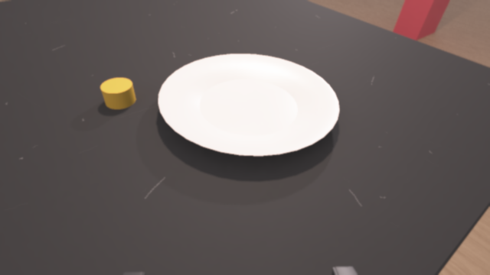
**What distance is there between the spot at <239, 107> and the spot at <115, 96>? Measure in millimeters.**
133 millimetres

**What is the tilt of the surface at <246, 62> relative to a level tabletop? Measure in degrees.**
19°

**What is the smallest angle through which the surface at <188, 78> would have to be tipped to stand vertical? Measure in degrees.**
71°

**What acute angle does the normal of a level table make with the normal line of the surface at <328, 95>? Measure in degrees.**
19°

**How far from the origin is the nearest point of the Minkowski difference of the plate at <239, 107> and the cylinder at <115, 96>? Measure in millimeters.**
32 millimetres

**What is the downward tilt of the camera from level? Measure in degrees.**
41°

